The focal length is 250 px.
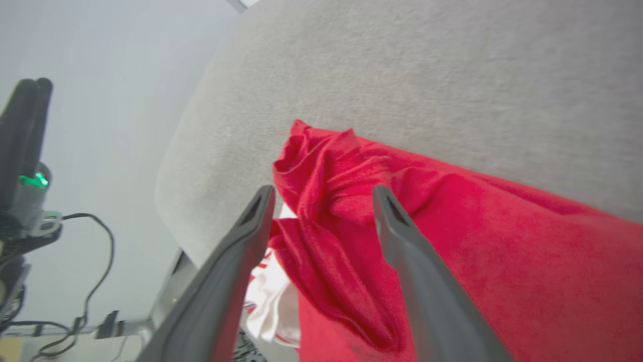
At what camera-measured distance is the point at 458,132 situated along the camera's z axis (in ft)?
0.511

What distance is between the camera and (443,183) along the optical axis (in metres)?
0.137

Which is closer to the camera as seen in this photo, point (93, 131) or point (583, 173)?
point (583, 173)

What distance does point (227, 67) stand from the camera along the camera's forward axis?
0.448 m

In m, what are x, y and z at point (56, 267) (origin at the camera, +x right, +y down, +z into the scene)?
(-0.805, 0.278, 0.702)

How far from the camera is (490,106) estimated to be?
0.489ft

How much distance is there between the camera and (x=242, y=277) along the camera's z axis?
0.071m

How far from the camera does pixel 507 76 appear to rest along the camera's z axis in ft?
0.489

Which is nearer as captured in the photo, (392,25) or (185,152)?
(392,25)

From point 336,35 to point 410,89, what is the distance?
5.21 inches

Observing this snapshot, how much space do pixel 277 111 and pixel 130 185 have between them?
752mm

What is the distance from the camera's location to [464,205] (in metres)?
0.129

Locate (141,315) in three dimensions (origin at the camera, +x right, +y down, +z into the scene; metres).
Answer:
(-0.688, 0.536, 0.912)

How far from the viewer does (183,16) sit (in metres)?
0.779

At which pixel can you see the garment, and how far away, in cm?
(451, 242), 12.9 cm

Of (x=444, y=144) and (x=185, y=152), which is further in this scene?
(x=185, y=152)

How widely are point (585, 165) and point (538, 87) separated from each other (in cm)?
5.2

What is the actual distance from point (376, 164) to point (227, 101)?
0.329 m
